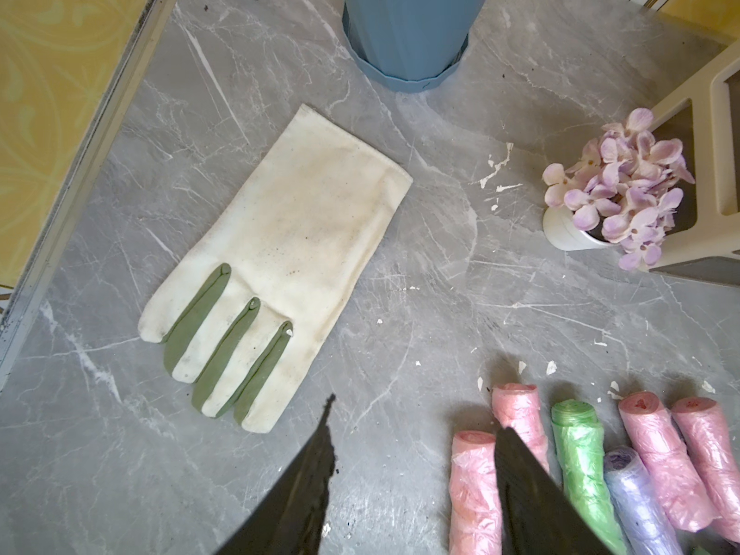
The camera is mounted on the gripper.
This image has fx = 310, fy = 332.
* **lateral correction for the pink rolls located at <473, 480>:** right
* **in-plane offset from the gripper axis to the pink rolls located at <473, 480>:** right by 4.9 cm; down by 15.9 cm
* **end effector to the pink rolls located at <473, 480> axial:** 8.4 cm
